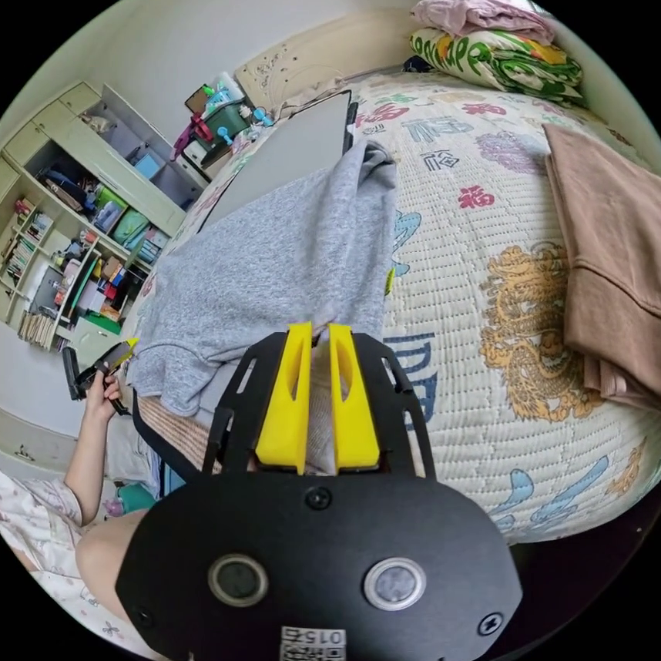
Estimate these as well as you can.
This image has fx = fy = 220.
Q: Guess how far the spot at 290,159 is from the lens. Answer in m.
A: 0.593 m
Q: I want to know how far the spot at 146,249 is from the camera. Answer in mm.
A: 2445 mm
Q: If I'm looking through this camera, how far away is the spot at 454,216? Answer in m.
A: 0.275 m
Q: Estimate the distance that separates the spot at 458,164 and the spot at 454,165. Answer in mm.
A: 7 mm
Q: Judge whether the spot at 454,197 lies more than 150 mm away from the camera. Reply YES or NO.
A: YES
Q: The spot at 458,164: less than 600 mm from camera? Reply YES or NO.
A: YES
